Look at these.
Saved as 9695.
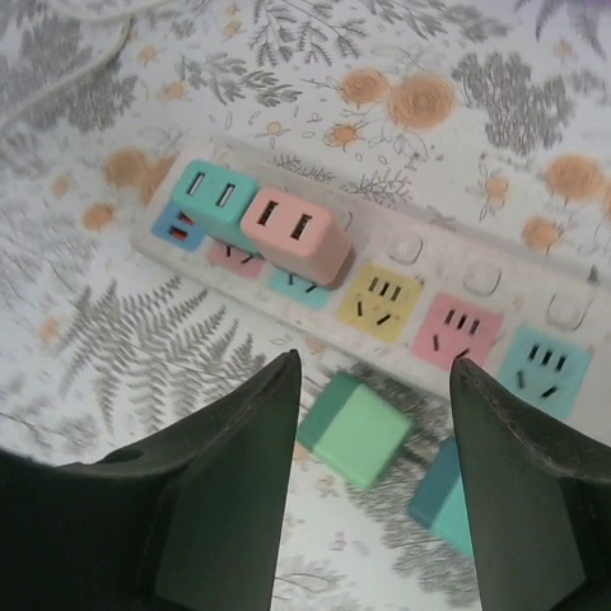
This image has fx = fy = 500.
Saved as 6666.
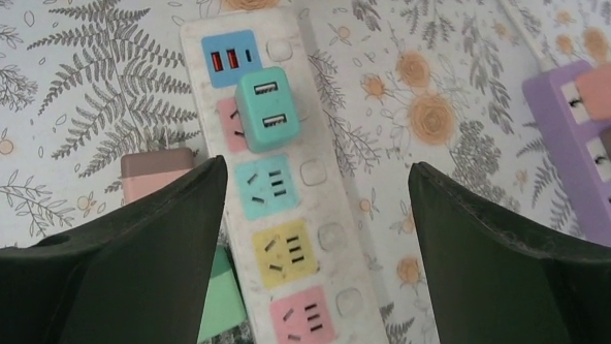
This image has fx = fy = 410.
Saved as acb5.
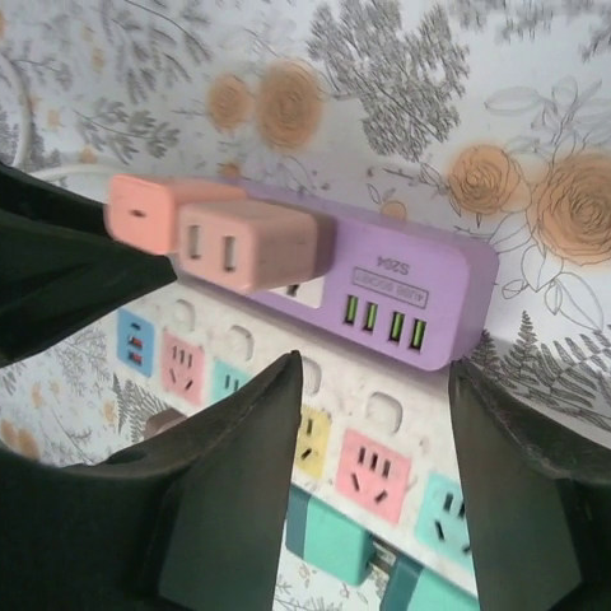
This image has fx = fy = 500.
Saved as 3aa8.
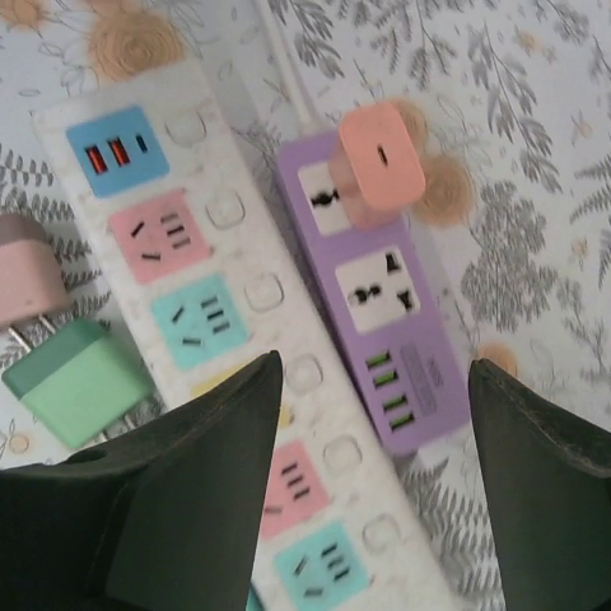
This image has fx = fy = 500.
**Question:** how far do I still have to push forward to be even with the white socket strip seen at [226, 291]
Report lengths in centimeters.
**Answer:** about 6.8 centimetres

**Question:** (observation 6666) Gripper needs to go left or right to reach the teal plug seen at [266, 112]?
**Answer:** left

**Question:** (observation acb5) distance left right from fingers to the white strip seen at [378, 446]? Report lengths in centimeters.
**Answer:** 0.1 centimetres right

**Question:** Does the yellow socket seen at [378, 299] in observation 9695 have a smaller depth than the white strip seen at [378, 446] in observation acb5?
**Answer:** nope

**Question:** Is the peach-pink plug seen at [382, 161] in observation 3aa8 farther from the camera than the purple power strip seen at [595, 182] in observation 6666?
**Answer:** nope

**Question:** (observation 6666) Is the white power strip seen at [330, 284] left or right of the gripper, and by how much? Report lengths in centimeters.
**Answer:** 0.7 centimetres right

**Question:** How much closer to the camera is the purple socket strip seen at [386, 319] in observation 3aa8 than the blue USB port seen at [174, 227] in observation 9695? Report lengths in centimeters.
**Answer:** 4.6 centimetres

